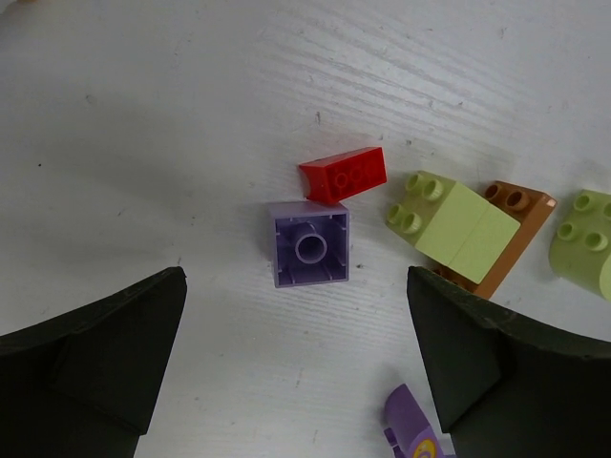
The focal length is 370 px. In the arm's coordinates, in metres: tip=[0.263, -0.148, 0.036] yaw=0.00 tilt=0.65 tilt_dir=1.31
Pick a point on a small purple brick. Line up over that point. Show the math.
Small purple brick: at (308, 229)
Going straight down, the gripper lands at: (289, 265)
Error right in the image ~ 0.008 m
Error up in the image ~ 0.016 m
Image right, in the arm's axes = (cos(yaw), sin(yaw)) = (cos(0.00), sin(0.00)) = (1.000, 0.000)
Image up, in the arm's axes = (-sin(yaw), cos(yaw)) = (0.000, 1.000)
Move = error right * image right + error up * image up = 0.008 * (1.000, 0.000) + 0.016 * (0.000, 1.000) = (0.008, 0.016) m
Target = tip + move = (0.263, -0.148) + (0.008, 0.016) = (0.271, -0.132) m
Distance to move = sqrt(0.008**2 + 0.016**2) = 0.018 m
Lined up before the move (within 0.02 m)? 0.018 < 0.02, so yes
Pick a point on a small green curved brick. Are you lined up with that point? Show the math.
Small green curved brick: at (579, 250)
Going straight down, the gripper lands at: (289, 265)
Error right in the image ~ 0.145 m
Error up in the image ~ -0.003 m
Image right, in the arm's axes = (cos(yaw), sin(yaw)) = (cos(0.00), sin(0.00)) = (1.000, 0.000)
Image up, in the arm's axes = (-sin(yaw), cos(yaw)) = (0.000, 1.000)
Move = error right * image right + error up * image up = 0.145 * (1.000, 0.000) + (-0.003) * (0.000, 1.000) = (0.145, -0.003) m
Target = tip + move = (0.263, -0.148) + (0.145, -0.003) = (0.408, -0.151) m
Distance to move = sqrt(0.145**2 + (-0.003)**2) = 0.145 m
Lined up (within 0.02 m)? 0.145 >= 0.02, so no
